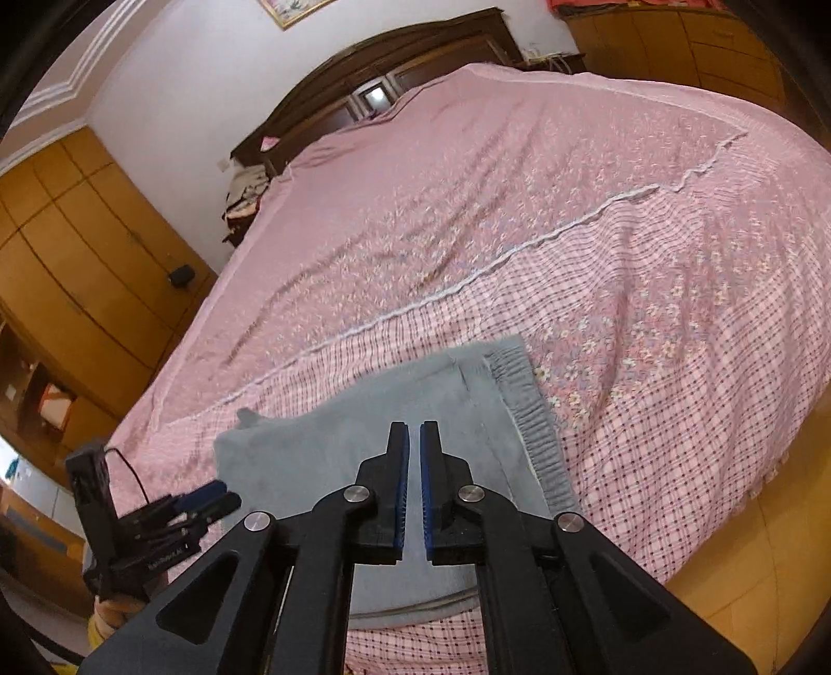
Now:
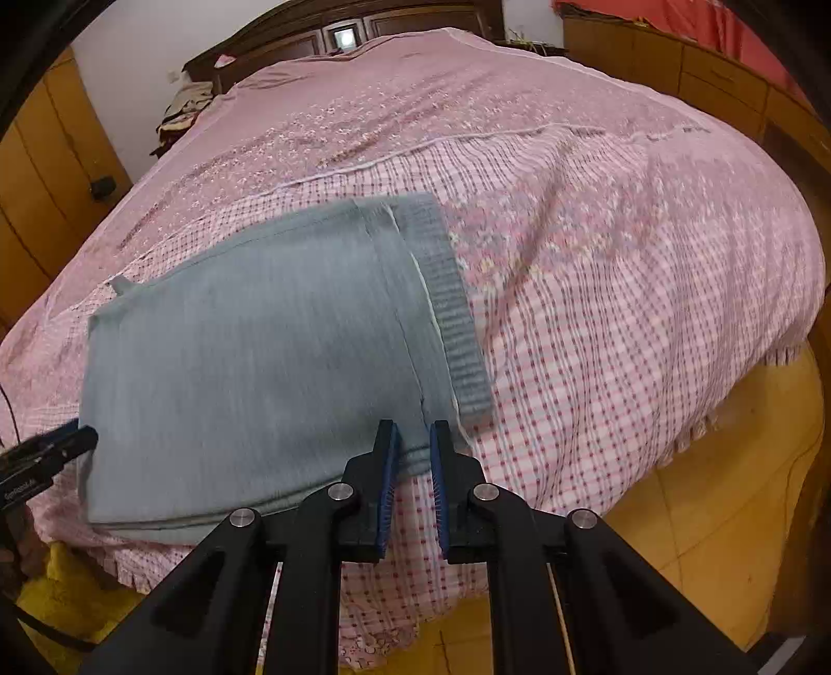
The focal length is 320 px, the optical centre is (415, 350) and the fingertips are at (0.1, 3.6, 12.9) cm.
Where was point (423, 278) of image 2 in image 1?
[518, 429]
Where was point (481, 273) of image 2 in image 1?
[570, 409]
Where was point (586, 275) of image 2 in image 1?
[658, 389]
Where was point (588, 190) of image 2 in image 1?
[655, 281]
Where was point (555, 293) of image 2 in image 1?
[634, 415]
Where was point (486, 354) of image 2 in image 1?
[580, 474]
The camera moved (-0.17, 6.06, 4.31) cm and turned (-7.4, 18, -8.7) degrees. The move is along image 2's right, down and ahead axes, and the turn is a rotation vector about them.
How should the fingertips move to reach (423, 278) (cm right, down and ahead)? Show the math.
In image 1: (518, 429)
Lens distortion: too large to triangulate
Estimated depth: about 13.9 cm
Right of the camera = (x - centre x) * depth / focal length = (423 - 415) * 13.9 / 320 = 0.3 cm
Down from the camera = (y - centre y) * depth / focal length = (278 - 350) * 13.9 / 320 = -3.1 cm
Offset = (right, down, depth) - fingertips = (0.3, -3.1, 13.9) - (0.1, 3.6, 12.9) = (0.2, -6.7, 1.0) cm
If I closed now, would that point be between the fingertips? no
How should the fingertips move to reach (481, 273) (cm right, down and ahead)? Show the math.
In image 1: (570, 409)
Lens distortion: too large to triangulate
Estimated depth: about 15.2 cm
Right of the camera: about 3.3 cm
Down from the camera: about -3.8 cm
Offset = (right, down, depth) - fingertips = (3.3, -3.8, 15.2) - (0.1, 3.6, 12.9) = (3.2, -7.4, 2.3) cm
If I closed now, would that point be between the fingertips? no
